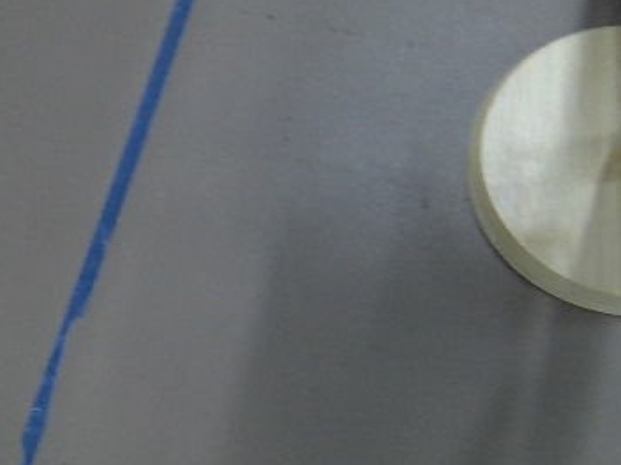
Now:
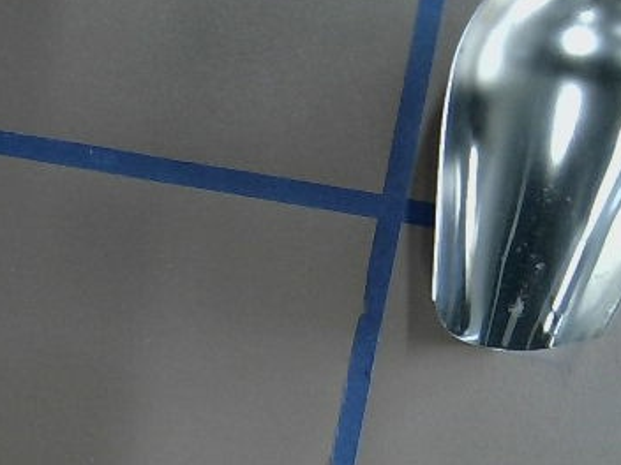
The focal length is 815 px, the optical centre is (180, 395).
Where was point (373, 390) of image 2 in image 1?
out of view
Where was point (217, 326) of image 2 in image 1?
out of view
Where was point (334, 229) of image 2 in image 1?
out of view
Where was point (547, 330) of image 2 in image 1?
out of view
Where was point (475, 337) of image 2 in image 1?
out of view
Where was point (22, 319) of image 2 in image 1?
out of view
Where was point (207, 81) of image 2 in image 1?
out of view
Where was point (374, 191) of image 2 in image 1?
out of view
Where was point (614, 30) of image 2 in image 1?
out of view
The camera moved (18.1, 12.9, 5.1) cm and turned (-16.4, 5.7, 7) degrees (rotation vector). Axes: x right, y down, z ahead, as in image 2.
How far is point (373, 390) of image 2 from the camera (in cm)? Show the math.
In image 1: out of view, so can't triangulate
Estimated depth ~ 34.1 cm
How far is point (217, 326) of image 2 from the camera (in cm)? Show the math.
In image 1: out of view, so can't triangulate
Estimated depth ~ 34.1 cm
